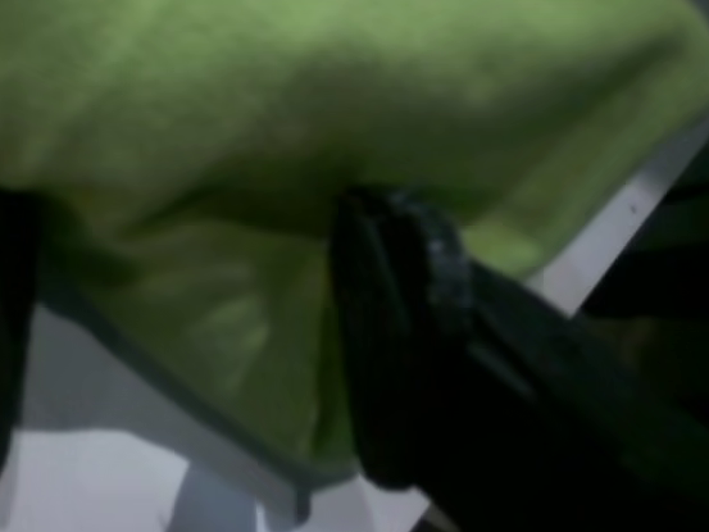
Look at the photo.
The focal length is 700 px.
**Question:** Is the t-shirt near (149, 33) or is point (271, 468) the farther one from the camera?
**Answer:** Looks like point (271, 468).

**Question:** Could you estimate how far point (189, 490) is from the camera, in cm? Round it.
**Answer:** Depth: 12 cm.

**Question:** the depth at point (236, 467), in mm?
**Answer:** Somewhere near 123 mm.

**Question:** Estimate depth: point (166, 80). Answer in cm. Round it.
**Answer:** Depth: 8 cm.

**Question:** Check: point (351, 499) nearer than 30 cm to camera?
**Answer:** yes

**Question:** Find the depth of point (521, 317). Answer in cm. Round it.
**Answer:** Around 8 cm.

